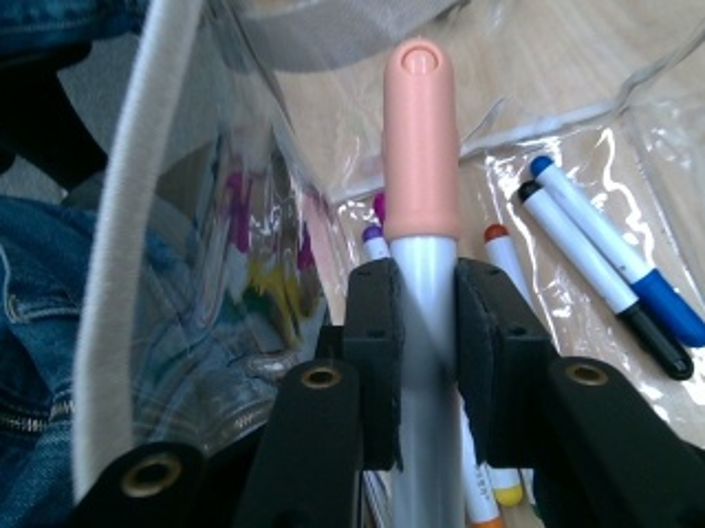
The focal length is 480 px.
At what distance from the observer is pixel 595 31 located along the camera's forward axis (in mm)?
302

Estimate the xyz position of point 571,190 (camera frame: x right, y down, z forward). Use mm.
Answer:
(125, -42, 265)

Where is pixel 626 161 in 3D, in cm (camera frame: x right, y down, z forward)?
(16.7, -6.2, 27.9)

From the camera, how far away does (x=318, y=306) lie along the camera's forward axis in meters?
0.29

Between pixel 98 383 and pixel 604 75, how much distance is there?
1.070 feet

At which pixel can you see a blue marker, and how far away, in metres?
(662, 300), 0.243 metres

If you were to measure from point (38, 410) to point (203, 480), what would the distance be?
21.8cm

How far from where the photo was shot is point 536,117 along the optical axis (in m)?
0.29

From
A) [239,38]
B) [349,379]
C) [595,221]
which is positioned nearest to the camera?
[349,379]

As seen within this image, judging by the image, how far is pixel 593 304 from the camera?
264 millimetres

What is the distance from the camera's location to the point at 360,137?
309 mm

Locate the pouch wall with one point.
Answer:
(247, 221)

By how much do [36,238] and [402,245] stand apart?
255 millimetres

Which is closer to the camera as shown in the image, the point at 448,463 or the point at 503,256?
the point at 448,463

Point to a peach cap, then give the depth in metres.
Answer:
(421,141), 0.110 metres

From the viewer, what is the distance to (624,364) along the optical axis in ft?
0.83

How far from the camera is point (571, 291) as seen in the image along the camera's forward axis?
26.7 centimetres

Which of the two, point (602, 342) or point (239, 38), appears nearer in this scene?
point (239, 38)

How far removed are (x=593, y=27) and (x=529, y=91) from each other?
63mm

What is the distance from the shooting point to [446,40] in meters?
0.32
